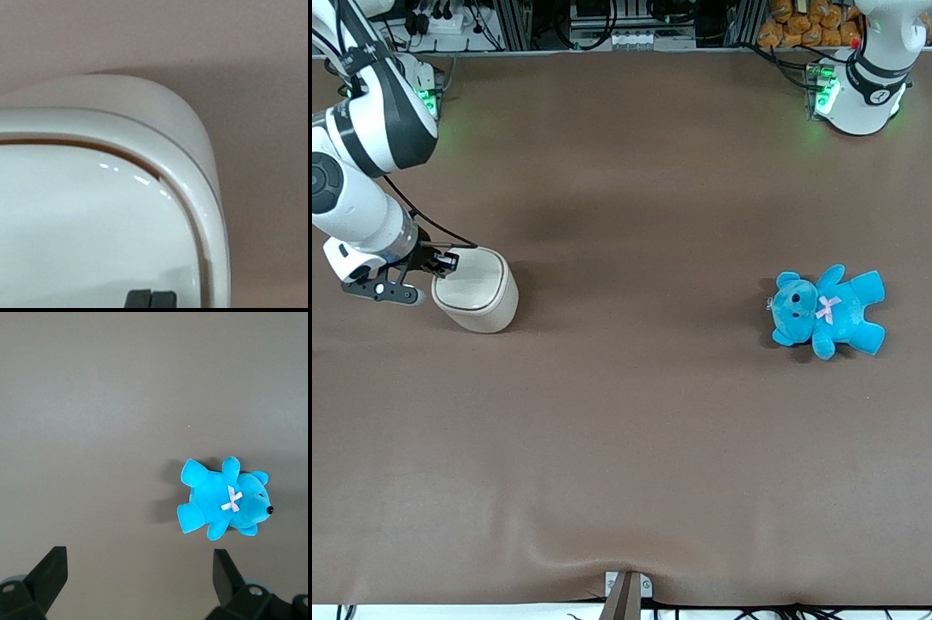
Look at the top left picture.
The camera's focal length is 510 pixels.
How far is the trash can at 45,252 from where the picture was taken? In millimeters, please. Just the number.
165

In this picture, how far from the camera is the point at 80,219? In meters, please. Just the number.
0.161

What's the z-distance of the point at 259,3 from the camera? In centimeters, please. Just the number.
26.6

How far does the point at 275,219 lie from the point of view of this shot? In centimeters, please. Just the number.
30.0

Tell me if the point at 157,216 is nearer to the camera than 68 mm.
No

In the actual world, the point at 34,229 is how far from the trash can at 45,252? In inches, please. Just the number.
0.3

